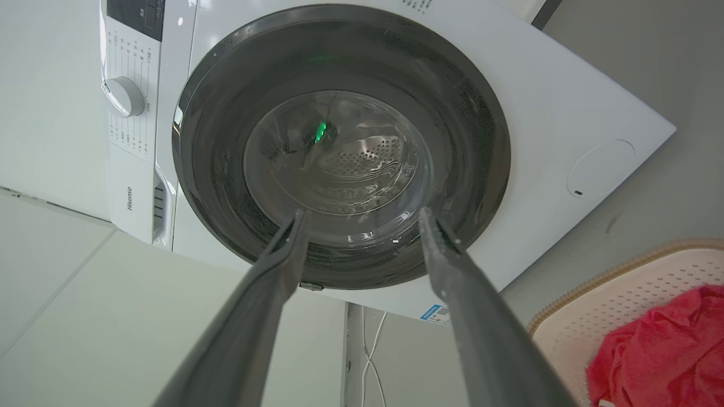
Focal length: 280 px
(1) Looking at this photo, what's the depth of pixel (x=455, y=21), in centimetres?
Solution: 32.9 centimetres
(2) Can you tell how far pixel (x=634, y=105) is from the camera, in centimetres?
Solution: 39.6 centimetres
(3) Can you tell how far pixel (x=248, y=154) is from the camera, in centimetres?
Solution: 42.8 centimetres
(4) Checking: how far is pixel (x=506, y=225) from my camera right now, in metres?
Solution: 0.530 metres
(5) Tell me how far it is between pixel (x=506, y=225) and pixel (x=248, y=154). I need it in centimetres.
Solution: 47.8 centimetres
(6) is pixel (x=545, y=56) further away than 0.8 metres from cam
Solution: no
